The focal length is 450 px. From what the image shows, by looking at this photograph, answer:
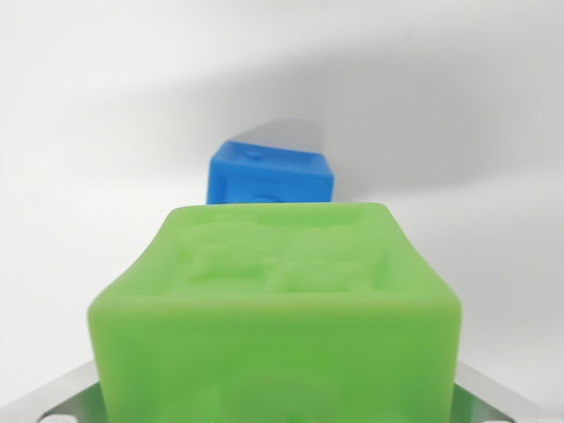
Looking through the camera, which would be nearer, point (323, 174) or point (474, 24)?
point (323, 174)

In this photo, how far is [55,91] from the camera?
0.231 metres

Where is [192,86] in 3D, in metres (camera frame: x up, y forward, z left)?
(0.065, 0.229, 0.049)

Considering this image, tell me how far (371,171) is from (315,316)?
181mm

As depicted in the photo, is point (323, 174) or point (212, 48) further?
point (212, 48)

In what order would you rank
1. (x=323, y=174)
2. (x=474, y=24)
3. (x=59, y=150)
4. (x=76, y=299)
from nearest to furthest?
1. (x=323, y=174)
2. (x=474, y=24)
3. (x=59, y=150)
4. (x=76, y=299)

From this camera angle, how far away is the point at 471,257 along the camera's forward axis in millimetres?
253

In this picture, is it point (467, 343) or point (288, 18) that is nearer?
point (288, 18)

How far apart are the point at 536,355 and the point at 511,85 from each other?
161 mm

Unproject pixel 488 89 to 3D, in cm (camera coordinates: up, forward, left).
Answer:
(6.2, 22.7, -10.1)

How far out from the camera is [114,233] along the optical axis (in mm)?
253

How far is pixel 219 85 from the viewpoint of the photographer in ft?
0.751

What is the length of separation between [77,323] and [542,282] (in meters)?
0.273

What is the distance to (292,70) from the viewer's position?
226 mm

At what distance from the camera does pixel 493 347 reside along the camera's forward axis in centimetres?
27.0

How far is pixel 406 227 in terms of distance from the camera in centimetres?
24.9

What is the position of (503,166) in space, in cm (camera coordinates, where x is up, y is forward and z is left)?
(2.5, 23.8, -11.4)

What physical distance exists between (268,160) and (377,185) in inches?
2.59

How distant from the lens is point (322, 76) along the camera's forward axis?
22.7 cm

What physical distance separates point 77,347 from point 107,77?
0.162 metres

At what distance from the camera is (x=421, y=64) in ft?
0.736

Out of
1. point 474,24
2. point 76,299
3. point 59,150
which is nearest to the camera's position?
point 474,24
